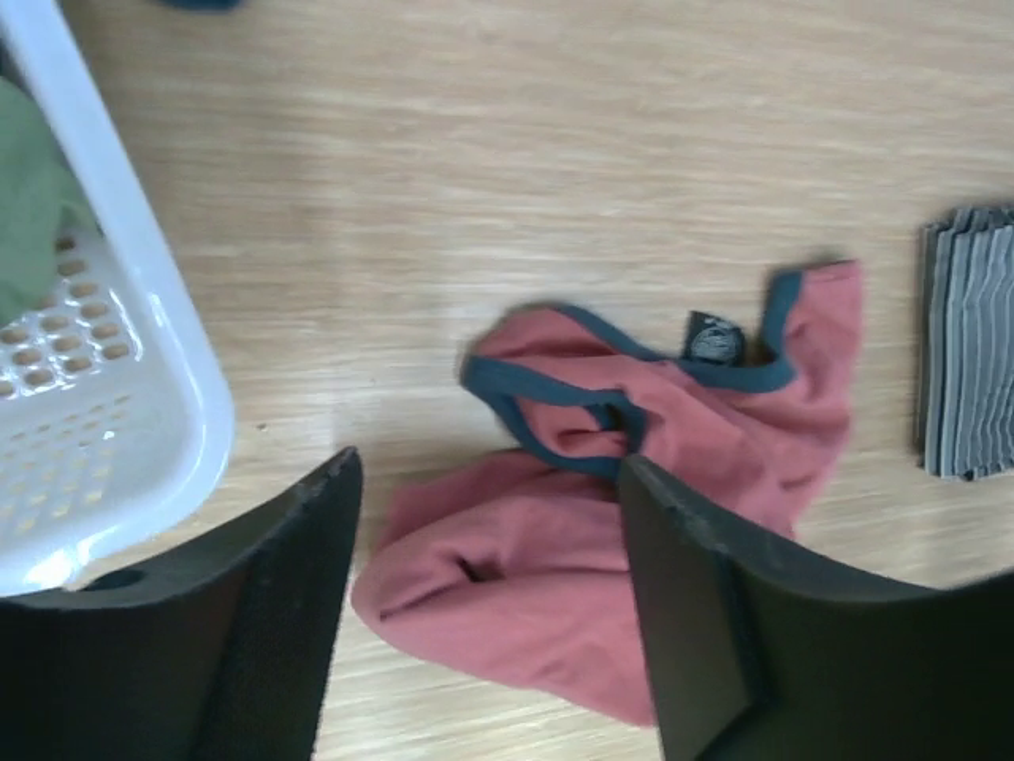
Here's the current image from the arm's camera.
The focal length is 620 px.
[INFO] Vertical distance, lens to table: 12.2 inches
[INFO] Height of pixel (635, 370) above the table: 1.8 inches
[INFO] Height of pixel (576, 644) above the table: 3.6 inches
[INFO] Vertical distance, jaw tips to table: 6.9 inches
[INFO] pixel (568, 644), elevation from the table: 3.6 inches
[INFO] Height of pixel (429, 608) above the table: 3.5 inches
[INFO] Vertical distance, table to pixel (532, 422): 0.9 inches
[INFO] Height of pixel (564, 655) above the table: 3.6 inches
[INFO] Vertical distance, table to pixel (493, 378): 0.8 inches
